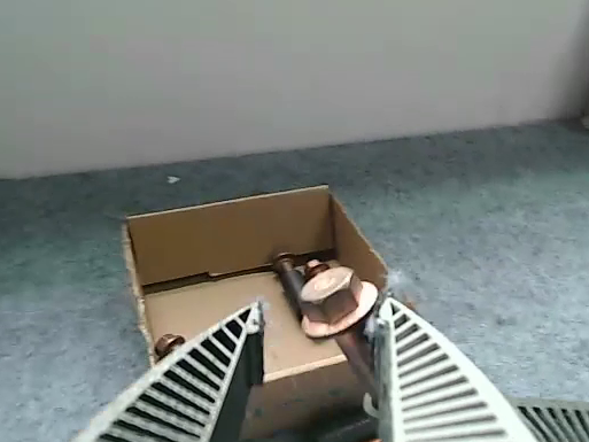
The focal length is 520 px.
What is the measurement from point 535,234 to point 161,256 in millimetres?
312

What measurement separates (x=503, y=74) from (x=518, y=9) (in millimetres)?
66

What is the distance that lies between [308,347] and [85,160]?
0.285 metres

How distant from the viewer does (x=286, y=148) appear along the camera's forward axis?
1.759 feet

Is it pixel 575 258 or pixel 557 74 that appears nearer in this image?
pixel 575 258

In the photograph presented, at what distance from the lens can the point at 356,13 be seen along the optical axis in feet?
1.551

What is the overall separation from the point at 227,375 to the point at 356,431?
0.672 ft

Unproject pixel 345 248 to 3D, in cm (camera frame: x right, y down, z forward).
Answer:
(3.7, 2.0, 38.1)

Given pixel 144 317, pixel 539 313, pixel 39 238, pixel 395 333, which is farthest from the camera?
pixel 39 238

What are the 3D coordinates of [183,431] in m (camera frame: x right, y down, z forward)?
(-0.019, 0.036, 0.089)

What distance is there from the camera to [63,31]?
0.412 meters

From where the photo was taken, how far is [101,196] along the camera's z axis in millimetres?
455

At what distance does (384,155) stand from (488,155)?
113mm

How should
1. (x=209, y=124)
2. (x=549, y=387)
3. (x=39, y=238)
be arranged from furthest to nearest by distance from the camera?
1. (x=209, y=124)
2. (x=39, y=238)
3. (x=549, y=387)

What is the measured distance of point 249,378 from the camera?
118mm

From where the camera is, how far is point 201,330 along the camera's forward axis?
13.32 inches

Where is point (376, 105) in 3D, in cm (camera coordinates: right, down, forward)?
(8.4, -11.9, 53.7)

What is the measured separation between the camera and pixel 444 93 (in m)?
0.555

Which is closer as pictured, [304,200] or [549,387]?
[549,387]

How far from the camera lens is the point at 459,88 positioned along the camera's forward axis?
0.556 meters

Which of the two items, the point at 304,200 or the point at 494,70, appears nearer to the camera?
the point at 304,200

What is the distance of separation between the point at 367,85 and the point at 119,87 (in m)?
0.235

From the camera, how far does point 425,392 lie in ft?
0.307
